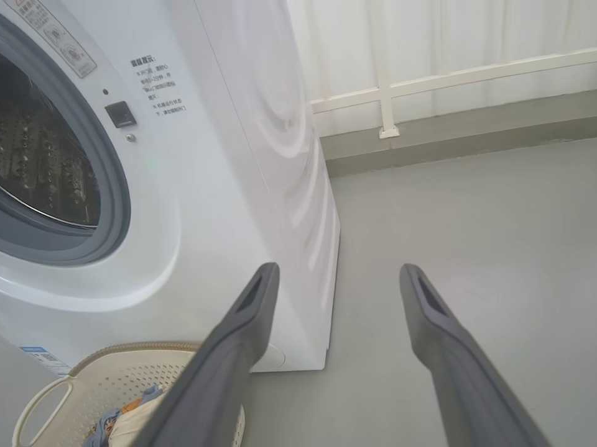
depth of the white railing @ (493, 69) - 39.5 inches
estimated depth of the surface at (18, 358) - 32.3 inches
Euclidean the white railing @ (493, 69)–the surface at (323, 120) - 24.8 inches
further back: the surface at (240, 54) or the surface at (577, 158) - the surface at (577, 158)
depth at the surface at (591, 360) - 15.9 inches
the surface at (454, 59) distance from the surface at (591, 360) - 39.6 inches
camera-nearest of the surface at (581, 388) and the surface at (454, 59) - the surface at (581, 388)
distance between the surface at (577, 158) and the surface at (18, 358) - 65.3 inches
